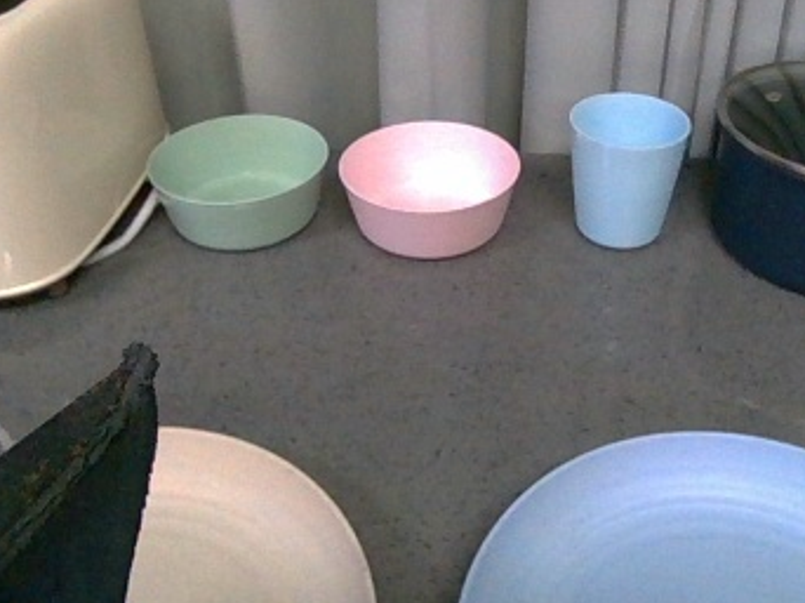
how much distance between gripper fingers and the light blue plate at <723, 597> 33.5 centimetres in a straight line.
